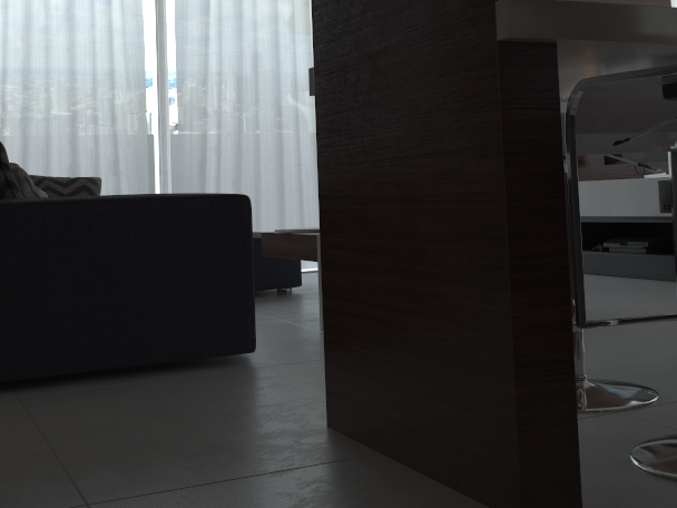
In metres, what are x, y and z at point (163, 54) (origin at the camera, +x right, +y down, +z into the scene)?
(-1.12, -1.28, 6.26)

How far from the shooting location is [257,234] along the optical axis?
525cm

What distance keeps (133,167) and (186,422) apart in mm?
4130

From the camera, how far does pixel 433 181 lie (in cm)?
163

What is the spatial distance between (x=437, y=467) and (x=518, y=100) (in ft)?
2.09

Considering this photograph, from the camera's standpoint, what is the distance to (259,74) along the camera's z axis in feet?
21.0

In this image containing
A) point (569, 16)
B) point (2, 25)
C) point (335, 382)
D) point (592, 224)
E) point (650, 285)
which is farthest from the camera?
point (2, 25)

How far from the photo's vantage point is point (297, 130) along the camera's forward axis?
21.3ft

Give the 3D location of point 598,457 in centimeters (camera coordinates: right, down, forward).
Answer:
(46, 36, 178)

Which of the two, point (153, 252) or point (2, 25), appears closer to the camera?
point (153, 252)

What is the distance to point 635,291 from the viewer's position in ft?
14.4

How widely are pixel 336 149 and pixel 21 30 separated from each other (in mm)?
4430

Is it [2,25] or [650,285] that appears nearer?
[650,285]

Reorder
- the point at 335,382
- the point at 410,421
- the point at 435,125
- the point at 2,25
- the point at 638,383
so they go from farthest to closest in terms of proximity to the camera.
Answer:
the point at 2,25, the point at 638,383, the point at 335,382, the point at 410,421, the point at 435,125

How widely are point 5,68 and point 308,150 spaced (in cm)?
196

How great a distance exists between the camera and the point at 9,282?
2700mm

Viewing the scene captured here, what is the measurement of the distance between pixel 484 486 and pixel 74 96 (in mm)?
4937

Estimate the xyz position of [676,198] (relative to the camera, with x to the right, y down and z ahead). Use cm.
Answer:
(73, -12, 209)

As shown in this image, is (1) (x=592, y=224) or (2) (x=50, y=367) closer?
(2) (x=50, y=367)

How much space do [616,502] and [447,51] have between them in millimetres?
742

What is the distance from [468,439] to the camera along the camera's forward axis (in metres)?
1.59

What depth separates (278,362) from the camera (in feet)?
9.76

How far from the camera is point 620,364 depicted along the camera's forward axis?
104 inches
